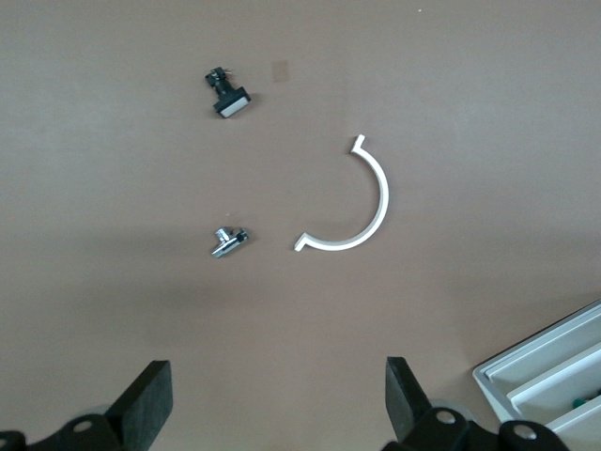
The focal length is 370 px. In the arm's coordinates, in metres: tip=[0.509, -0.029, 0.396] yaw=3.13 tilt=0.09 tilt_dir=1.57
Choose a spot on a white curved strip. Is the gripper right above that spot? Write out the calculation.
White curved strip: at (305, 240)
Going straight down, the gripper lands at: (296, 222)
Offset right in the picture ≈ 0.013 m
Offset up in the picture ≈ -0.025 m
Picture right, in the arm's axes = (cos(yaw), sin(yaw)) = (cos(3.13), sin(3.13)) = (-1.000, 0.012)
Picture up, in the arm's axes = (-sin(yaw), cos(yaw)) = (-0.012, -1.000)
Move = offset right × picture right + offset up × picture up = 0.013 × (-1.000, 0.012) + (-0.025) × (-0.012, -1.000) = (-0.013, 0.025) m
Goal = tip + move = (0.509, -0.029) + (-0.013, 0.025) = (0.496, -0.004) m
Distance to move = √((-0.013)² + 0.025²) = 0.028 m
Lined up (within 0.02 m)? 0.028 ≥ 0.02, so no
